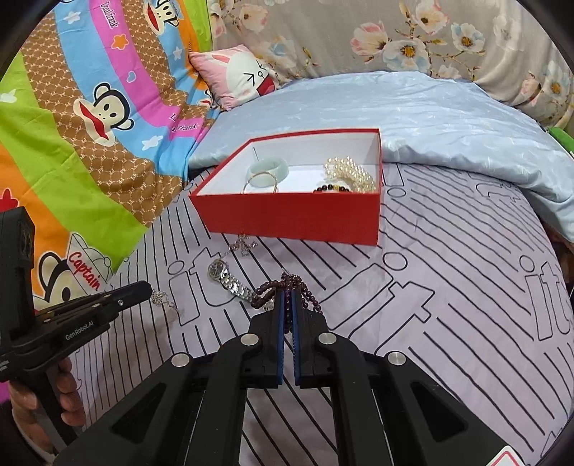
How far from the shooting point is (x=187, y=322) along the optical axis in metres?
0.211

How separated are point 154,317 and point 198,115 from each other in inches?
25.61

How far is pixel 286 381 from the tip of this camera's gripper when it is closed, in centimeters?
7.9

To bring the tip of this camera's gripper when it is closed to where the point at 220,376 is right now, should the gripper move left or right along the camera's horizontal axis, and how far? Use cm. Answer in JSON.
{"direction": "left", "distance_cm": 2.2}

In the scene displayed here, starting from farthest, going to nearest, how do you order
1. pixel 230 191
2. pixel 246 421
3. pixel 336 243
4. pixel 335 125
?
1. pixel 335 125
2. pixel 230 191
3. pixel 336 243
4. pixel 246 421

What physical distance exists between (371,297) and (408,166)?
0.239m

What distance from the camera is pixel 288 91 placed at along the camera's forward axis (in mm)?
805

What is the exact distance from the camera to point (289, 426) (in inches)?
4.94

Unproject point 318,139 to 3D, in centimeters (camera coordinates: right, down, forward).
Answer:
(5.0, -16.6, 33.6)

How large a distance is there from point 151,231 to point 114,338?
20.5 centimetres

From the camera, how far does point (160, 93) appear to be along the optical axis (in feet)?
1.744

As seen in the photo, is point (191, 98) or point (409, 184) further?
point (191, 98)

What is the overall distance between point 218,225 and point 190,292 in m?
0.098

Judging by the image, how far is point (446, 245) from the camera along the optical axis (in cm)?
19.4

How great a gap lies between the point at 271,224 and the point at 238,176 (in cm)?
15.2

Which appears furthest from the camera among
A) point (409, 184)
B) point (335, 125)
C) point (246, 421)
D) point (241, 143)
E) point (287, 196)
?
point (241, 143)

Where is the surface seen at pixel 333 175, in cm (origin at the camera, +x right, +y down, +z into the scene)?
(6.7, -9.5, 31.1)

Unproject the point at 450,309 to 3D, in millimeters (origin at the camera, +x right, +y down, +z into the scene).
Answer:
(142, 60, 150)

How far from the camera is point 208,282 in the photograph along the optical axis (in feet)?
0.801

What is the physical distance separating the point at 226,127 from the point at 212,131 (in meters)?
0.054

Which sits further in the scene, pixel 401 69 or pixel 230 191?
pixel 401 69

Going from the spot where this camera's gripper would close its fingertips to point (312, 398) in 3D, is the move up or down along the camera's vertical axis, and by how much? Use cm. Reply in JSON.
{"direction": "down", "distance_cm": 8.3}

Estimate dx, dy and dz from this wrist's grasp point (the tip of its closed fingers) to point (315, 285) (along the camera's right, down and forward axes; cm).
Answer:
(2.5, 0.6, 7.8)

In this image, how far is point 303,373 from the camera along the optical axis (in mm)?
65

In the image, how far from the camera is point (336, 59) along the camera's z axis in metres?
0.770

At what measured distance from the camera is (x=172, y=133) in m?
0.534

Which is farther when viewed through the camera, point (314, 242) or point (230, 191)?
point (230, 191)
